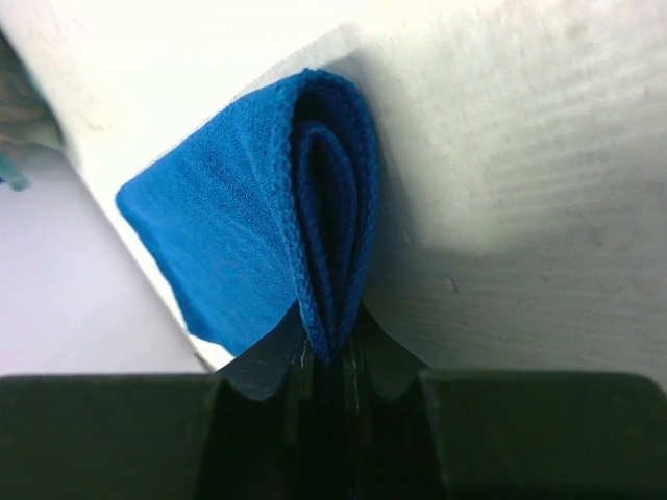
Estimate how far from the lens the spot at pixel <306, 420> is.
Looks like 6.9 centimeters.
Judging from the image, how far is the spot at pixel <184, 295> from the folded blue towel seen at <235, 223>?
I get 18.3 centimeters.
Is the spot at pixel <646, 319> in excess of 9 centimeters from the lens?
no
